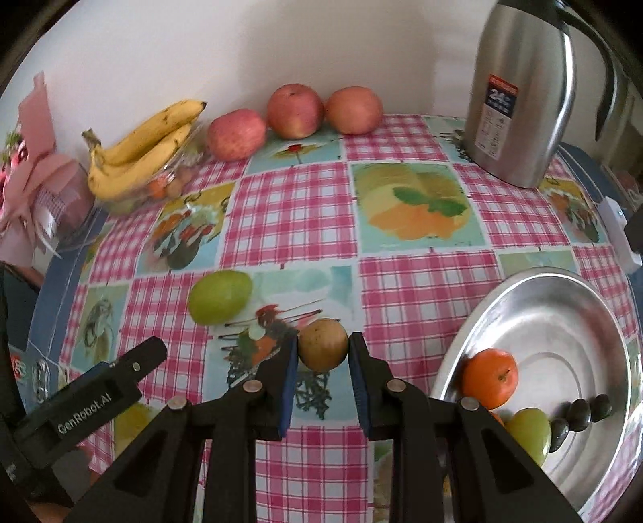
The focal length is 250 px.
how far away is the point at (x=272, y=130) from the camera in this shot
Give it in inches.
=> 11.4 inches
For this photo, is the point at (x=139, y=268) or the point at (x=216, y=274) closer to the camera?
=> The point at (x=216, y=274)
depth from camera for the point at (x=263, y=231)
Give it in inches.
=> 8.8 inches
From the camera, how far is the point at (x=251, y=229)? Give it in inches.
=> 8.9 inches
